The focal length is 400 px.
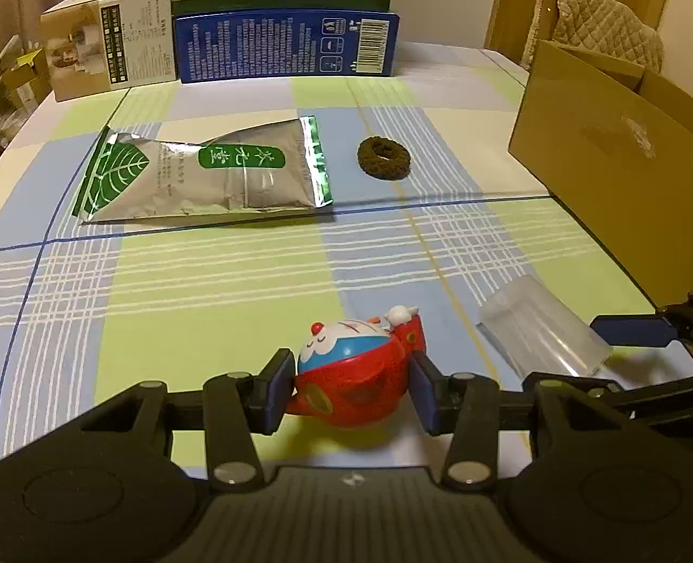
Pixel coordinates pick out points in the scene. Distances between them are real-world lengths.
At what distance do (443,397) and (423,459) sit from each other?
0.090 metres

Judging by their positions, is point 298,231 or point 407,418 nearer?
point 407,418

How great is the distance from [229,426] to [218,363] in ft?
0.439

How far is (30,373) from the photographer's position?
17.8cm

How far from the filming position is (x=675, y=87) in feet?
1.022

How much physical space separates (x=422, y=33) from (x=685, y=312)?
1.057 meters

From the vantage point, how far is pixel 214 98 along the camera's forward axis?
1.344 feet

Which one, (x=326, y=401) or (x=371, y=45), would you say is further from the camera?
(x=371, y=45)

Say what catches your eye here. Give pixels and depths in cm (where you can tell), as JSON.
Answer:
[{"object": "quilted cover", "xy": [600, 23], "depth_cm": 57.9}, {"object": "cup", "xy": [541, 334]}, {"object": "blue milk carton box", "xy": [287, 50], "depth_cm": 43.3}, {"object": "smaller beige product box", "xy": [110, 47], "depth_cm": 37.2}, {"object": "brown fuzzy hair tie", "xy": [384, 156]}, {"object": "table", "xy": [176, 297], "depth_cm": 23.1}]

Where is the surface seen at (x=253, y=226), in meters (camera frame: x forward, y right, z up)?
(0.278, -0.066, 0.039)

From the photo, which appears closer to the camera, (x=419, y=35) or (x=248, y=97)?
(x=248, y=97)

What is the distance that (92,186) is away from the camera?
258 mm

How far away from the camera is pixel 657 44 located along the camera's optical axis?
61.4cm

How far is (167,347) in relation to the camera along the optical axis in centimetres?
20.7

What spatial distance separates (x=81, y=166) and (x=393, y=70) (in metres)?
0.420

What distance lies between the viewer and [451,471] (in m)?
0.062

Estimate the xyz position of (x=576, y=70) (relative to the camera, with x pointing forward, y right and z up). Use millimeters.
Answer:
(263, 195, 176)

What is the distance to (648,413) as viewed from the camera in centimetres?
11.3
